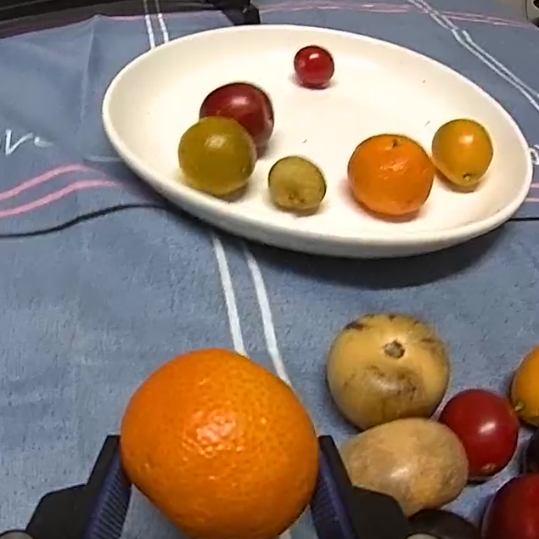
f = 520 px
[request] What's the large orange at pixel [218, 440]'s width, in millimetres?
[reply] approx. 42 mm
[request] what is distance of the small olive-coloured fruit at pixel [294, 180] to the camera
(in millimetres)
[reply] approx. 240 mm
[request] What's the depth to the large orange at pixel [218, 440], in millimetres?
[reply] approx. 95 mm
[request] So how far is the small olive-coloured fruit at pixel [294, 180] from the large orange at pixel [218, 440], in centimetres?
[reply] approx. 17.3 cm
